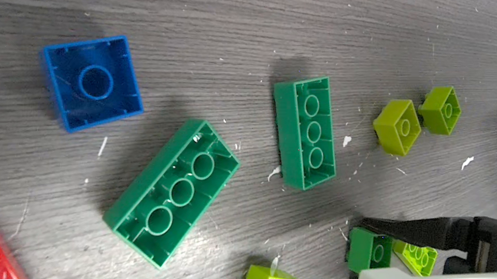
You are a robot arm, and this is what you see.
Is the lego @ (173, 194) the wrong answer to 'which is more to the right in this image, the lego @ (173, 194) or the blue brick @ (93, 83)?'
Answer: no
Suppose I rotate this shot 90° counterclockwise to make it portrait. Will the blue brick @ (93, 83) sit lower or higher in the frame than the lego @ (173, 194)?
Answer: lower
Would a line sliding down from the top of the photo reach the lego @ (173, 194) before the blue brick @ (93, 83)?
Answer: no
